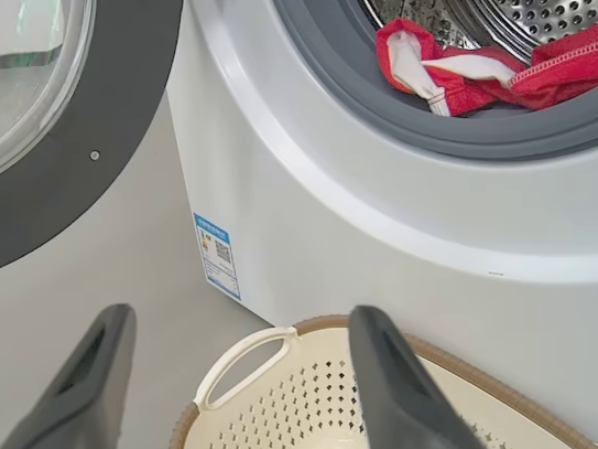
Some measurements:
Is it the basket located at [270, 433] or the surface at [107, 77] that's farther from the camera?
basket located at [270, 433]

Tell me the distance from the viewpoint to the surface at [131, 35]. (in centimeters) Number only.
42.7

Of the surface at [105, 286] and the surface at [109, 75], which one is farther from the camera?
surface at [105, 286]

